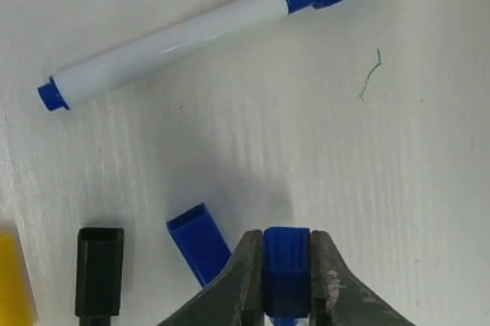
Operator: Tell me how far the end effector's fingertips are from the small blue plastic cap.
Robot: 1.2 inches
